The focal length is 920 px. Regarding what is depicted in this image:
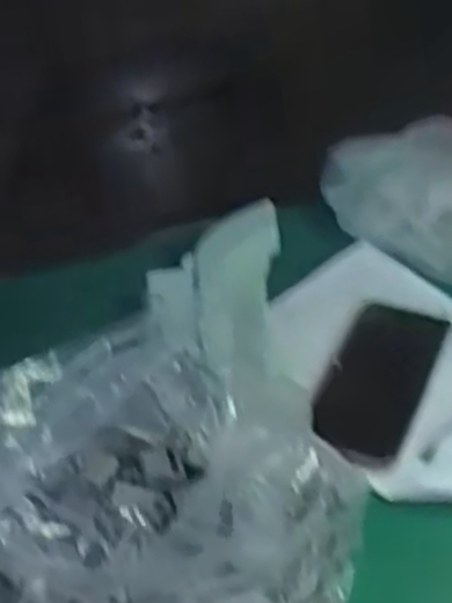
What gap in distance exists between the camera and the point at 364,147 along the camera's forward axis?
0.85 metres

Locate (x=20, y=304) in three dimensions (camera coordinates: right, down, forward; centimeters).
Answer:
(-19.3, 0.4, 86.0)

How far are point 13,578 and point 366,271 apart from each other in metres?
0.42

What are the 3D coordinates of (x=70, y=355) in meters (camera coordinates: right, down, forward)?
(-0.112, 0.039, 0.655)

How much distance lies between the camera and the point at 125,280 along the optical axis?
0.84 metres

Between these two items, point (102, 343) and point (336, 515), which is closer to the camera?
point (336, 515)

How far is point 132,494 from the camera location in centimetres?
60.6

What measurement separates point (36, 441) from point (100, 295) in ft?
0.87

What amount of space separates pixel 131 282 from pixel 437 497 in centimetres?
34.3

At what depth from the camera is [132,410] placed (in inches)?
25.31

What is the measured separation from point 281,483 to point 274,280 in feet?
0.96

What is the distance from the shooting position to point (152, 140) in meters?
2.71

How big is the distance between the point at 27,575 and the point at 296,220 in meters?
0.44

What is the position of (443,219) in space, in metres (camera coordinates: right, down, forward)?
(0.185, -0.068, 0.808)

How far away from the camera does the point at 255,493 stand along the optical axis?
1.865 feet

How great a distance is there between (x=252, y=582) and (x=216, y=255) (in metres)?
0.29

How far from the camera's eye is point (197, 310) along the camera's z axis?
0.69m

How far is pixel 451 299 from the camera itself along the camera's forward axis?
789mm

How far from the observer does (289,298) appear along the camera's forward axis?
2.669 ft
